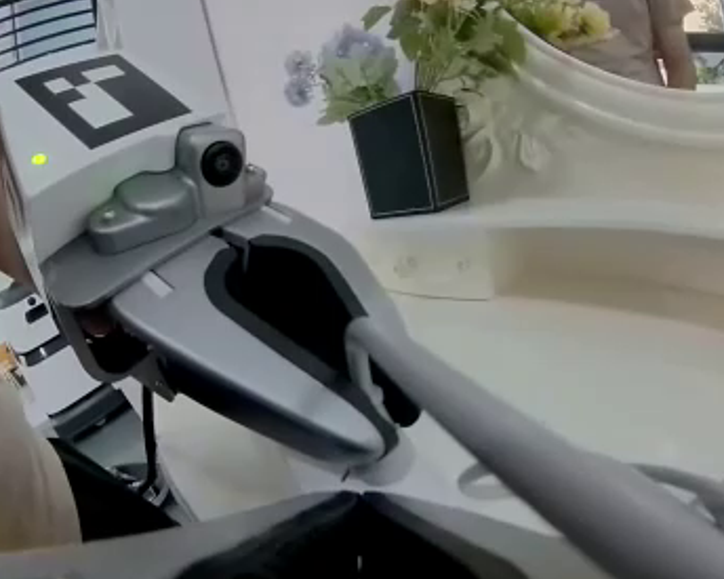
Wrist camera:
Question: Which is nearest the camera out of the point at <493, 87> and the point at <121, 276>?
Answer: point at <121, 276>

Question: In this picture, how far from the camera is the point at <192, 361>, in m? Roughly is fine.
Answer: 0.09

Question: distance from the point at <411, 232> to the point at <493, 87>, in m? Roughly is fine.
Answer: 0.18

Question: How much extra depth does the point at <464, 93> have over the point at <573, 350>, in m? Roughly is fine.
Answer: 0.11

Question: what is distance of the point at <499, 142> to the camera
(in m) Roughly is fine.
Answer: 0.35

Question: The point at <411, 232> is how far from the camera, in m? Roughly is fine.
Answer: 0.34

